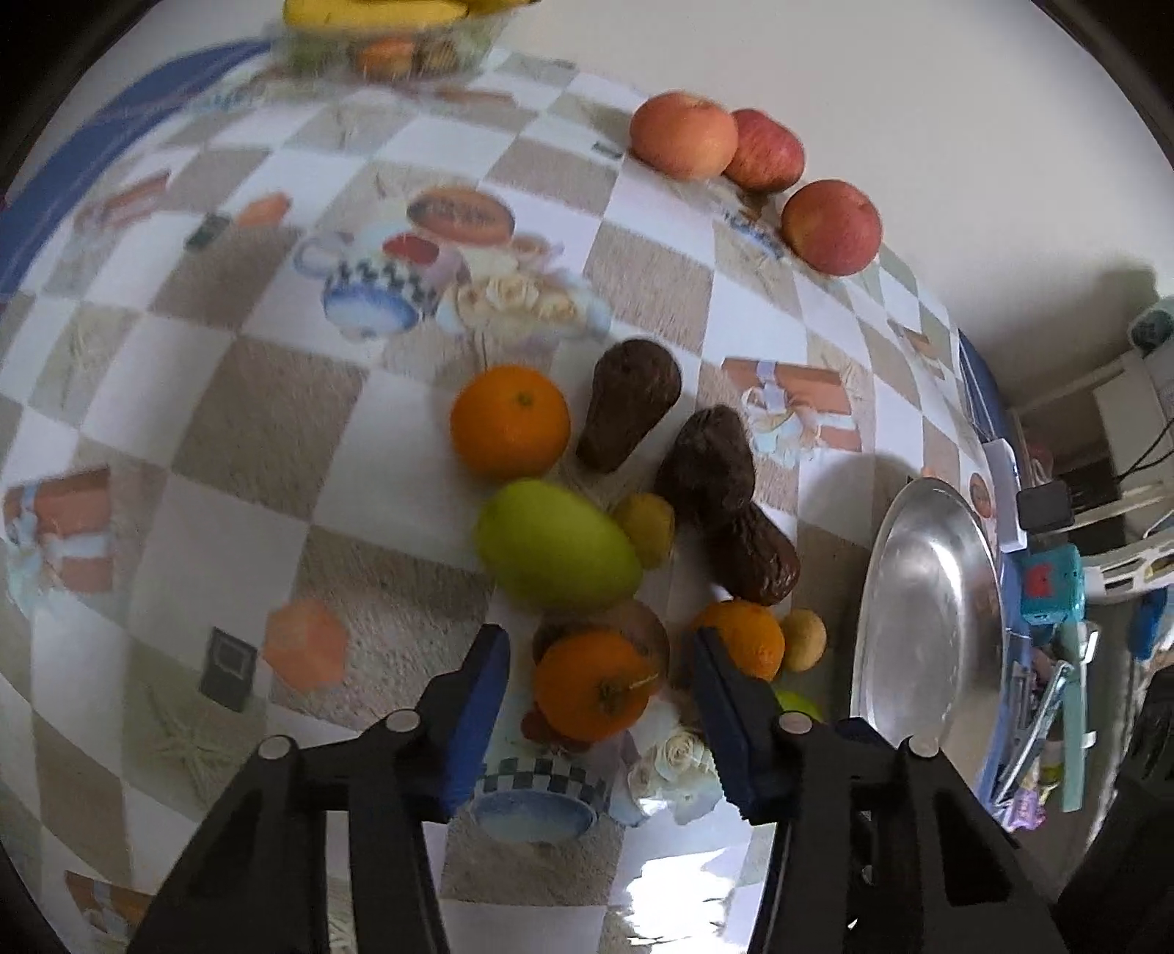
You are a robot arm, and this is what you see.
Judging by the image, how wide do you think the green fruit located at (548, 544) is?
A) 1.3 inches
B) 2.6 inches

A

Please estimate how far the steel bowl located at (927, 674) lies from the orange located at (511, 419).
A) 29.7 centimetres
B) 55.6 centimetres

A

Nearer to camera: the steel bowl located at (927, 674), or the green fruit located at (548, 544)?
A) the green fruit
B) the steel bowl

A

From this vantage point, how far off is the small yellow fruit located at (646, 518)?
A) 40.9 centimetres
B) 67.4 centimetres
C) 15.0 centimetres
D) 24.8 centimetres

C

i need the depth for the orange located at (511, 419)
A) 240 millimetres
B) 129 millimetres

B

